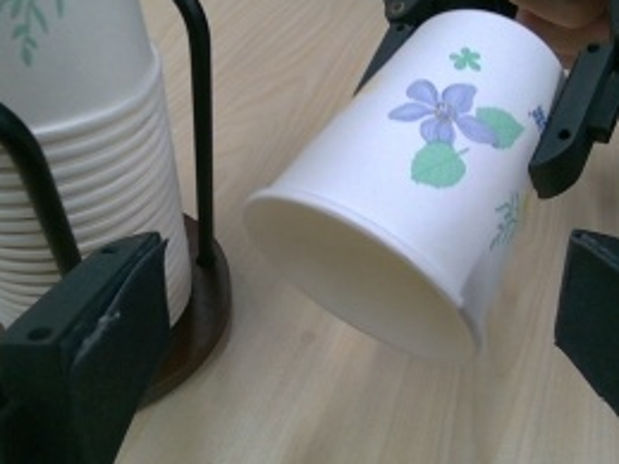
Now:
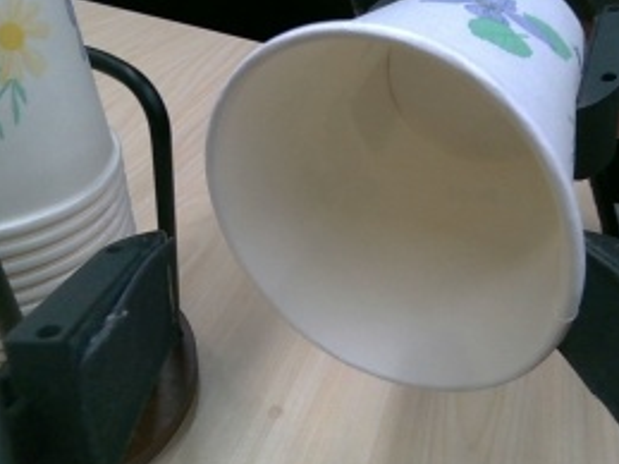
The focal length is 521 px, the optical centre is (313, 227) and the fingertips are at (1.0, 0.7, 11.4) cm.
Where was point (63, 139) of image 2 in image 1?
[105, 40]
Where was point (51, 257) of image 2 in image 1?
[96, 164]
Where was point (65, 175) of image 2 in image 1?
[108, 78]
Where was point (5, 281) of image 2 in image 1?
[54, 186]
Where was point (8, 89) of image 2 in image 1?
out of view
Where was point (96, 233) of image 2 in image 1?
[139, 143]
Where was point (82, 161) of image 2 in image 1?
[124, 65]
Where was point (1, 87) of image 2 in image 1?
out of view
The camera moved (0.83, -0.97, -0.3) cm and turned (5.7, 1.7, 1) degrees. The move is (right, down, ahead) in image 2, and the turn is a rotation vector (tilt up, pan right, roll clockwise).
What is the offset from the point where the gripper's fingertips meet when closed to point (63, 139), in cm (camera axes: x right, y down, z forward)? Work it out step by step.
Same point in image 1: (105, 40)
Lens distortion: small
With the camera's turn undone = (105, 40) rotated by (-5.7, -1.7, -1) degrees = (91, 98)
Parallax in y = 98 - 139 = -41 px
Pixels from centre = 98 - 227 = -129 px
Depth = (focal length * move down - pixels from centre * move ahead) / parallax = (521 * (-0.97) - (-129) * (-0.3)) / (-41) = (-505.37 - 38.7) / (-41) = -544.07 / (-41) = 13.3 cm
Right of the camera = (x - centre x) * depth / focal length = (63 - 313) * 13.3 / 521 = -6.4 cm
Down from the camera = (y - centre y) * depth / focal length = (139 - 227) * 13.3 / 521 = -2.2 cm
From the fingertips = (right, down, depth) - fingertips = (-6.4, -2.2, 13.3) - (1.0, 0.7, 11.4) = (-7.4, -2.9, 1.9) cm
Between the fingers? no
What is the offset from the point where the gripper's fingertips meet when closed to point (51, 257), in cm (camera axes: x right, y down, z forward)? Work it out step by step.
Same point in image 1: (96, 164)
Lens distortion: small
With the camera's turn undone = (96, 164) rotated by (-5.7, -1.7, -1) degrees = (79, 220)
Parallax in y = 220 - 257 = -37 px
Pixels from centre = 220 - 227 = -7 px
Depth = (focal length * move down - pixels from centre * move ahead) / parallax = (521 * (-0.97) - (-7) * (-0.3)) / (-37) = (-505.37 - 2.1) / (-37) = -507.47 / (-37) = 13.7 cm
Right of the camera = (x - centre x) * depth / focal length = (51 - 313) * 13.7 / 521 = -6.9 cm
Down from the camera = (y - centre y) * depth / focal length = (257 - 227) * 13.7 / 521 = 0.8 cm
From the fingertips = (right, down, depth) - fingertips = (-6.9, 0.8, 13.7) - (1.0, 0.7, 11.4) = (-7.9, 0.1, 2.3) cm
Between the fingers? no
